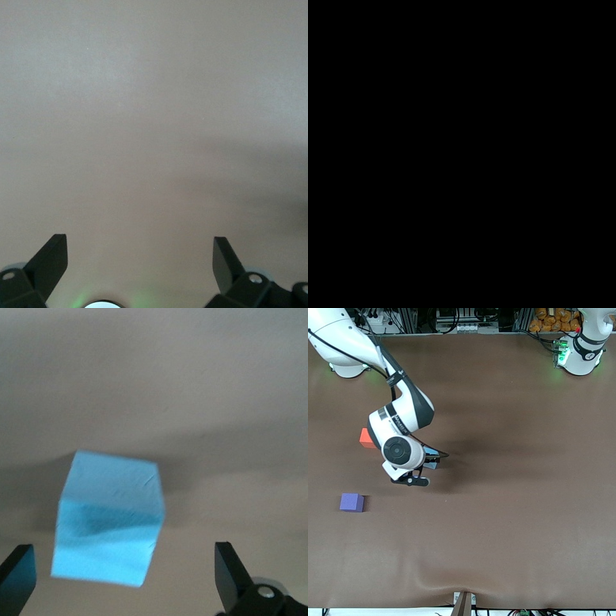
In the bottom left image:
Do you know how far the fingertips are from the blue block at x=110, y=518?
The fingertips are 18 millimeters from the blue block at x=110, y=518.
